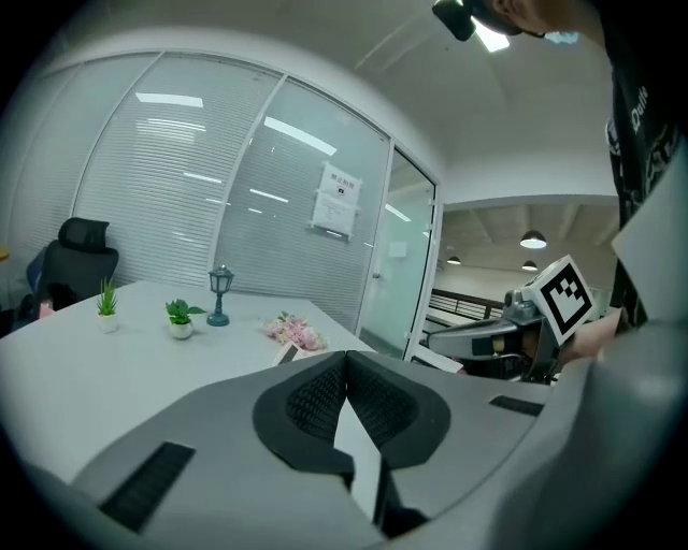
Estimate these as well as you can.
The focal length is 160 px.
> Could you work out the distance between the point at 297,232 and the point at 290,279 (meters)?
0.32 m
> Estimate how far from the lens the point at 297,232 is. Report lengths in meters.
1.04 m
> Less than 0.8 m from the camera: is that where the point at 277,329 is?
yes
> Estimate how far from the lens the point at 445,225 is. Report lengths in meters.
4.38 m
> Next, the distance between the point at 392,291 and the point at 454,142. Report lengths in meters.
2.82 m
> Is the point at 290,279 or the point at 434,196 the nearer one?
the point at 290,279
> Does the point at 392,291 sit beyond the 4.3 m mark from the camera?
no
